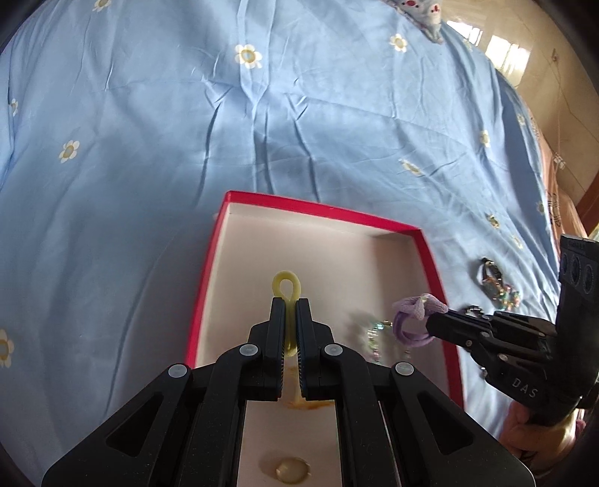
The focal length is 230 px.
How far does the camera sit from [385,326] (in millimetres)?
181

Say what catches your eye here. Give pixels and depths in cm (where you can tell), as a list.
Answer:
- beaded bracelet (371, 330)
- yellow hair tie (286, 285)
- red box (322, 212): 21.6 cm

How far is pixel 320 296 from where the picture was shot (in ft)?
0.609

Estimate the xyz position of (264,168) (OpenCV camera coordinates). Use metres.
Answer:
(-0.032, -0.100, 0.285)

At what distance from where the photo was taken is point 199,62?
244mm

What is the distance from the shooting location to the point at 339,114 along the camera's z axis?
1.119 feet

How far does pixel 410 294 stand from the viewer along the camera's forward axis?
205 millimetres

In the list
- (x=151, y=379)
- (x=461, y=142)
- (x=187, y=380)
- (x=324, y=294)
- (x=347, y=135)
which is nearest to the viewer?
(x=187, y=380)

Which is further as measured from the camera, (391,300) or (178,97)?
(178,97)

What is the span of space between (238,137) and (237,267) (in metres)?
0.209

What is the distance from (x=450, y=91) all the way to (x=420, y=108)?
0.132m

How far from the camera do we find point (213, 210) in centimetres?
22.4

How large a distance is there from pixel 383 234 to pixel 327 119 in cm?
22.4

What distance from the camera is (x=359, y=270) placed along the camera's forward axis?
0.210 meters

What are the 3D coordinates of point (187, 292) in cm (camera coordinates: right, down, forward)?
(-7.7, 3.5, 16.1)

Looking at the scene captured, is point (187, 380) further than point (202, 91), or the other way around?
point (202, 91)

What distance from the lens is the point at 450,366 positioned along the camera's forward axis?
5.79 inches

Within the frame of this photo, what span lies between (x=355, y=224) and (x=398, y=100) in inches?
12.98
